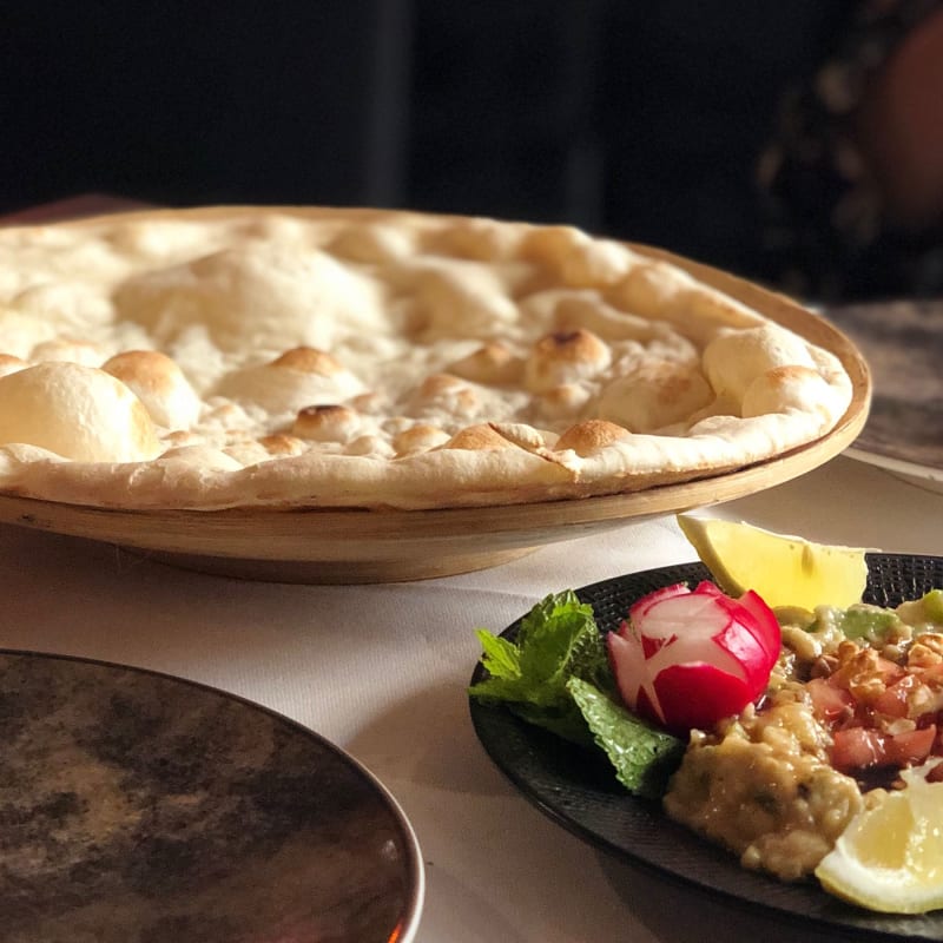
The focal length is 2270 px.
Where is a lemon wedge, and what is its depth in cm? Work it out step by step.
Pixel: (776, 564)
Endpoints: (681, 531), (863, 587)
Apparent size = √((863 − 681)² + (587 − 531)²) = 190 px
True size ≈ 4.5 cm
Distance from the camera = focal length × true size / apparent size = 2270 × 4.5 / 190 = 53.8 cm
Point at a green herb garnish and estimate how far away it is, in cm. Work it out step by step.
Pixel: (573, 691)
Endpoints: (479, 630), (665, 780)
Apparent size = √((665 − 479)² + (780 − 630)²) = 239 px
True size ≈ 5.2 cm
Distance from the camera = focal length × true size / apparent size = 2270 × 5.2 / 239 = 49.4 cm
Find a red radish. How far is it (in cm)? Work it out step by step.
Pixel: (693, 654)
Endpoints: (613, 673), (779, 633)
Apparent size = √((779 − 613)² + (673 − 633)²) = 171 px
True size ≈ 3.6 cm
Distance from the camera = focal length × true size / apparent size = 2270 × 3.6 / 171 = 47.8 cm
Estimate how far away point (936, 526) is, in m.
0.668
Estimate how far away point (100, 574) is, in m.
0.614
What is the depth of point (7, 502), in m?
0.543
